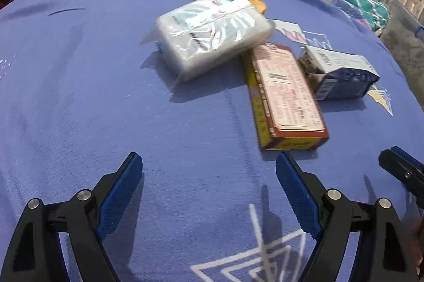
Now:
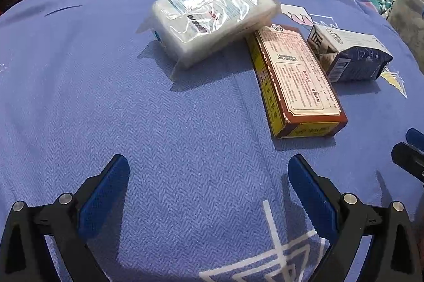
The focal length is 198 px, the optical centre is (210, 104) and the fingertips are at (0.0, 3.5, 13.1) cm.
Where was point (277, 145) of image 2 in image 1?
[264, 156]
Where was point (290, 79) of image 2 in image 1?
[278, 97]
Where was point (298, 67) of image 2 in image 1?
[287, 86]
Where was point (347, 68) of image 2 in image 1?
[333, 87]
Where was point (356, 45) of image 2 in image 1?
[344, 66]
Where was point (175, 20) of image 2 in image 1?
[178, 36]
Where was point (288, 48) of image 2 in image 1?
[279, 67]
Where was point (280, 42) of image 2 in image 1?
[272, 61]
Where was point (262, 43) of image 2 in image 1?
[256, 61]
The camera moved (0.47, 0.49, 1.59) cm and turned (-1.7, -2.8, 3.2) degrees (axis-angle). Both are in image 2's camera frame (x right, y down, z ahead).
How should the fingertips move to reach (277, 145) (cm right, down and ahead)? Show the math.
In image 1: (264, 156)
Lens distortion: small
Corrected for the turn = (264, 156) rotated by (1.7, 2.8, -3.2) degrees = (277, 147)
Disparity in y = 147 - 145 = 2 px, too small to triangulate
Depth ≈ 13.5 cm
Right of the camera ≈ 4.8 cm
Down from the camera ≈ 2.9 cm
From the fingertips = (right, down, depth) - fingertips = (4.8, 2.9, 13.5) - (0.0, 3.5, 13.1) = (4.8, -0.6, 0.4) cm
If I closed now, would that point be between the fingertips? maybe
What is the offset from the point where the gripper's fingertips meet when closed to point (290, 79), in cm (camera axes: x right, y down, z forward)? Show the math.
In image 1: (278, 97)
Lens distortion: small
Corrected for the turn = (278, 97) rotated by (1.7, 2.8, -3.2) degrees = (288, 87)
Disparity in y = 87 - 79 = 8 px, too small to triangulate
Depth ≈ 14.0 cm
Right of the camera ≈ 6.0 cm
Down from the camera ≈ -1.9 cm
From the fingertips = (right, down, depth) - fingertips = (6.0, -1.9, 14.0) - (0.0, 3.5, 13.1) = (6.0, -5.4, 0.9) cm
If I closed now, would that point be between the fingertips? no
